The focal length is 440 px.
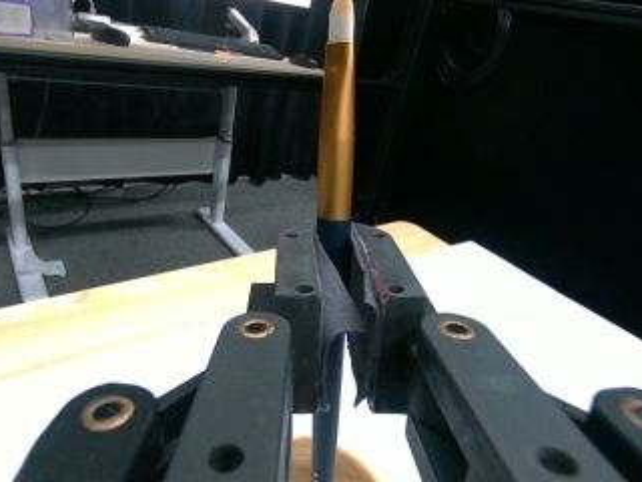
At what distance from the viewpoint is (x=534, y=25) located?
1157 mm

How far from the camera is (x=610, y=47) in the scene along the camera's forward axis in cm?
102.3

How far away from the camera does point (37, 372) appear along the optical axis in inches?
10.52

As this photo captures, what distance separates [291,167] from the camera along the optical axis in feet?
8.11

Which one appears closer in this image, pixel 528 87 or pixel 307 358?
pixel 307 358

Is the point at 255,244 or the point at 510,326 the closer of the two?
the point at 510,326

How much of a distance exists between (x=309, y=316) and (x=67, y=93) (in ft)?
5.20

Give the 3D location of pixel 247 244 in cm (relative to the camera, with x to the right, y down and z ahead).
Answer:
(-31.4, 1.3, 183.3)

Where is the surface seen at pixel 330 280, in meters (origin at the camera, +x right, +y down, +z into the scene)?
(0.002, 0.009, 0.096)

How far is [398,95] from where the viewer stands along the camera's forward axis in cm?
136.7

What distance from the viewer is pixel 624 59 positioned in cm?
100.4

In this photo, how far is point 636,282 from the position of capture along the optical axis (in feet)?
3.32

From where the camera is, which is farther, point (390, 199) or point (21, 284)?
point (390, 199)

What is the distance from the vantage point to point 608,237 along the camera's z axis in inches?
41.21

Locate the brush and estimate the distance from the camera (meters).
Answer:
(336,129), 0.106 meters

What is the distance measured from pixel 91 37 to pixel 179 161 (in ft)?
2.17

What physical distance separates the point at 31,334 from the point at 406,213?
4.537 ft

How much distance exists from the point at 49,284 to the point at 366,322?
1531mm
